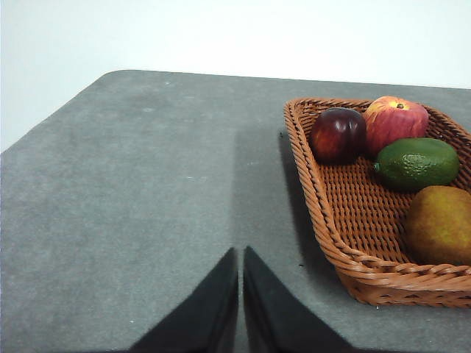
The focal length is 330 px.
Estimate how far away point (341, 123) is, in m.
0.361
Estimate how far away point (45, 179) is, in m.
0.356
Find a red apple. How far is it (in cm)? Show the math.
Pixel: (393, 118)
Endpoints: (366, 131), (423, 107)
Apparent size = sqrt((423 - 366)^2 + (131 - 107)^2) = 62 px
Real size ≈ 6.6 cm
Depth = focal length * real size / apparent size = 330 * 6.6 / 62 = 35.1 cm
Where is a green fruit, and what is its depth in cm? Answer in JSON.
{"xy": [411, 165], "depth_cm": 32.3}
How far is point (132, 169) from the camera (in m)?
0.380
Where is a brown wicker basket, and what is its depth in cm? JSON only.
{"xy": [357, 216], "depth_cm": 31.3}
